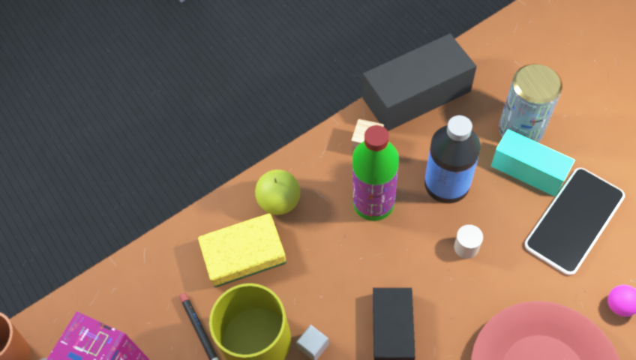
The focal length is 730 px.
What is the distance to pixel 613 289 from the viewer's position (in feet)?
3.051

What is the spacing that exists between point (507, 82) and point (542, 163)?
7.19 inches

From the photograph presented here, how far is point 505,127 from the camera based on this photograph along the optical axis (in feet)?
3.447

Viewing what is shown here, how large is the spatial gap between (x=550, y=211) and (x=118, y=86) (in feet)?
4.820

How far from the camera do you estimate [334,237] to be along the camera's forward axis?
3.331ft

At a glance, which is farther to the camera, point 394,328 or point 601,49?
point 601,49

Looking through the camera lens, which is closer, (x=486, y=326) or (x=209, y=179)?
(x=486, y=326)

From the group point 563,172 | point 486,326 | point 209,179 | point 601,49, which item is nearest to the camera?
point 486,326

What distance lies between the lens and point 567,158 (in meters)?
1.004

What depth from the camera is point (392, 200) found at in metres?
0.997

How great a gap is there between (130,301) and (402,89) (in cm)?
48.3

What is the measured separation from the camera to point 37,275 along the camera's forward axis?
6.046 ft

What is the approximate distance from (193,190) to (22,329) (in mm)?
985

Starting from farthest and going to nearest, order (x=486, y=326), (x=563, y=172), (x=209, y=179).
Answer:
(x=209, y=179) > (x=563, y=172) > (x=486, y=326)

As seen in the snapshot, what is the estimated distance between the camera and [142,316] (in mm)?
973

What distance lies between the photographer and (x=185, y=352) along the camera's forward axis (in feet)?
3.103

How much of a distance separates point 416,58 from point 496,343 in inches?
16.78

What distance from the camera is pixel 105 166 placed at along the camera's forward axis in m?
1.990

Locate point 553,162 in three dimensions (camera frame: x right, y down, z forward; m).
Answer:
(0.325, -0.024, 1.002)

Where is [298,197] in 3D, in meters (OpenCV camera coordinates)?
(-0.028, 0.025, 1.010)

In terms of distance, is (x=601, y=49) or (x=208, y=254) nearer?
(x=208, y=254)

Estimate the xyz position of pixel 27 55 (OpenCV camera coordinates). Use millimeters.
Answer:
(-878, -377, 2196)

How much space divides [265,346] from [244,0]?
5.049 ft
